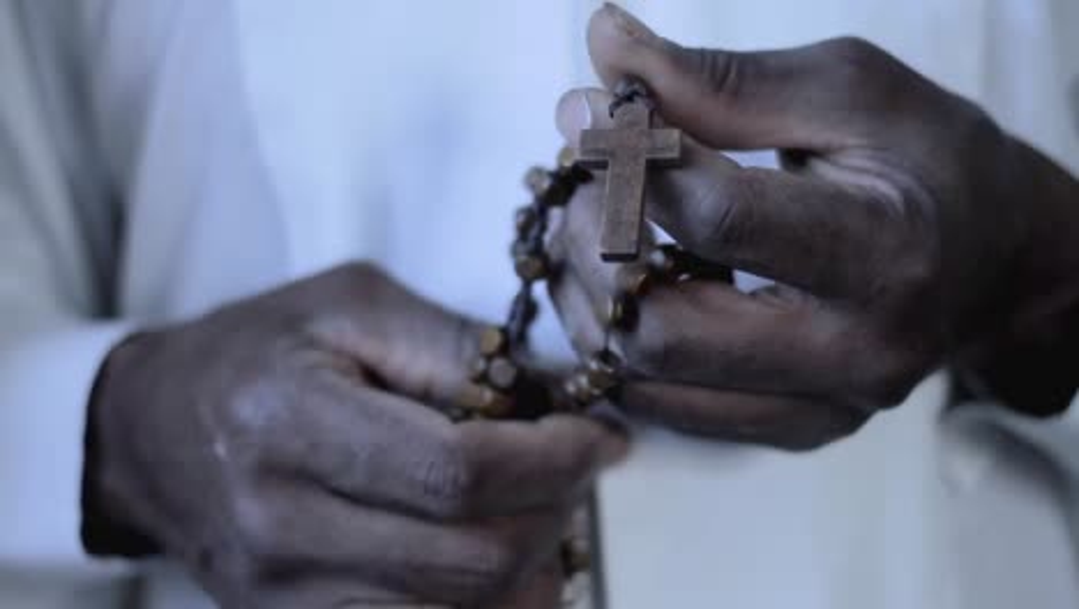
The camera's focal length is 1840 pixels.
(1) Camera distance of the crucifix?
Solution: Roughly 17.5 inches.
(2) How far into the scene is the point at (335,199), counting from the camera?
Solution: Its depth is about 23.1 inches.
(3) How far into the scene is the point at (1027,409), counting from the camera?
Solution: Roughly 24.3 inches from the viewpoint.
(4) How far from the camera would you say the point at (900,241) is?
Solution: Somewhere near 19.2 inches.
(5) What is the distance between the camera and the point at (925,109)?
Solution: Depth: 19.9 inches.
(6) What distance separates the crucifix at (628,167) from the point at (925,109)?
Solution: Best guess: 4.2 inches.
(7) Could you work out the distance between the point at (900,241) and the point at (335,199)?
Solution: Estimated: 7.5 inches.
